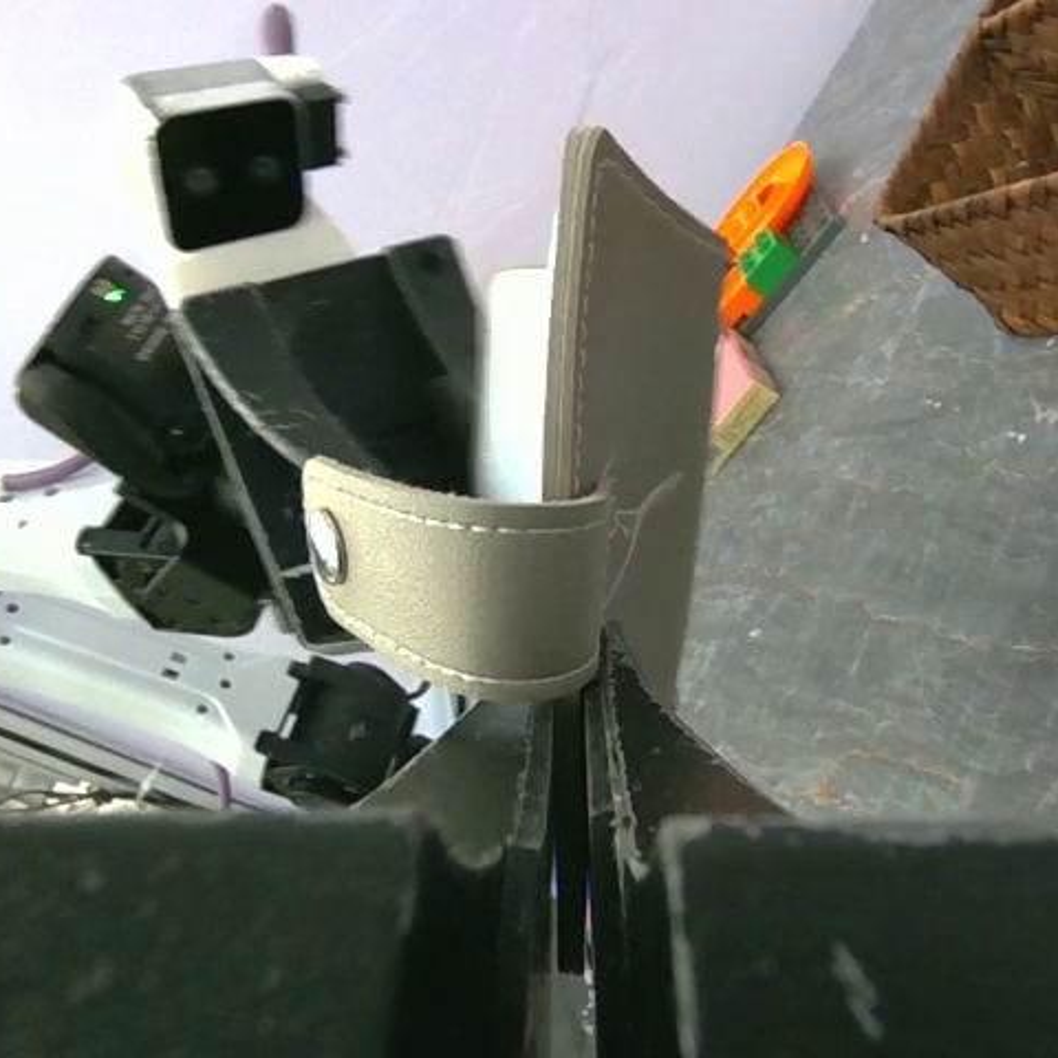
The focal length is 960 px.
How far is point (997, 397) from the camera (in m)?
0.379
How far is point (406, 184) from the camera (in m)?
0.778
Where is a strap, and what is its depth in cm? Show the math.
Position in the image: (461, 578)
Opposite edges: (437, 681), (458, 497)
Size in pixels = sqrt((458 - 437)^2 + (681 - 497)^2) = 185 px
Real size: about 2.1 cm
Distance = focal length * real size / size in pixels = 960 * 2.1 / 185 = 10.9 cm
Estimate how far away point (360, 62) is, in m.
0.746
